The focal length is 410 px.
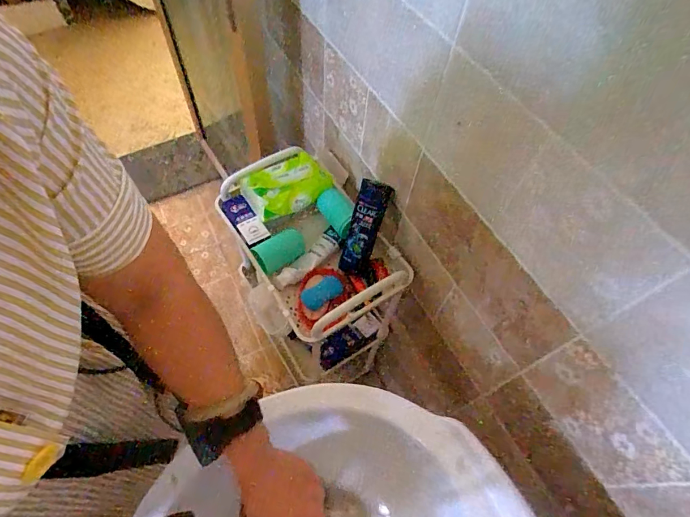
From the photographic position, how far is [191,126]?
1864 millimetres

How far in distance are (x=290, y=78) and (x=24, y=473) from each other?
2.881 ft

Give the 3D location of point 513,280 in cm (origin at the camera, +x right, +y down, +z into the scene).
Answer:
(21.1, 2.8, 54.3)

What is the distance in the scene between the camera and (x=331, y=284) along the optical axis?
772 millimetres

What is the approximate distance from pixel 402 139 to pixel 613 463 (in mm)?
502

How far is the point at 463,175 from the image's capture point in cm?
55.8

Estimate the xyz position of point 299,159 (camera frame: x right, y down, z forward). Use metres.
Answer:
(-0.096, -0.201, 0.825)

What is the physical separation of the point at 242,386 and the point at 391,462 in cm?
25.2

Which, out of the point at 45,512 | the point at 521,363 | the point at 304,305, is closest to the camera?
the point at 45,512

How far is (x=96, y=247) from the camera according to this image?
0.280 m

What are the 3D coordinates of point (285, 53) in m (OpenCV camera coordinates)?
(-0.132, -0.445, 0.874)

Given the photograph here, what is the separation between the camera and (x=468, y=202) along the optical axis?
1.850 feet

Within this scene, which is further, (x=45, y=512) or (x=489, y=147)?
(x=489, y=147)

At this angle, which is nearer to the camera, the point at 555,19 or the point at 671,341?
the point at 671,341

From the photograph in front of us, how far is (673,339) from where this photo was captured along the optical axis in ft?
1.235

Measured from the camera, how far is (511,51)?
0.521 meters

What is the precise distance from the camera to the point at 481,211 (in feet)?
1.793

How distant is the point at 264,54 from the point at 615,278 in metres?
0.833

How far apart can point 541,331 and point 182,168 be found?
1.705 m

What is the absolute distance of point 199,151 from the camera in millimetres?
1789

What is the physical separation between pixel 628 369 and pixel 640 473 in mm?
133

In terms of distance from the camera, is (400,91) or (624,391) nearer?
(624,391)

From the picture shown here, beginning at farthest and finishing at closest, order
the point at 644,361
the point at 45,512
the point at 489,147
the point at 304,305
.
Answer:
the point at 304,305 > the point at 489,147 > the point at 644,361 > the point at 45,512
